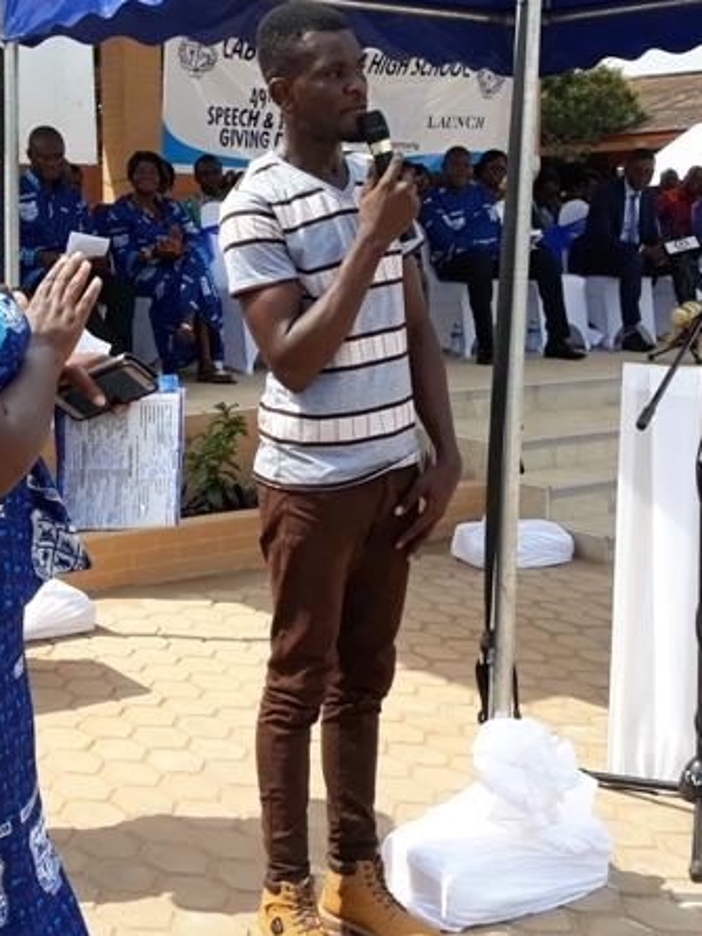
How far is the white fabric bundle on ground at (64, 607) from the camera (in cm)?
536.3
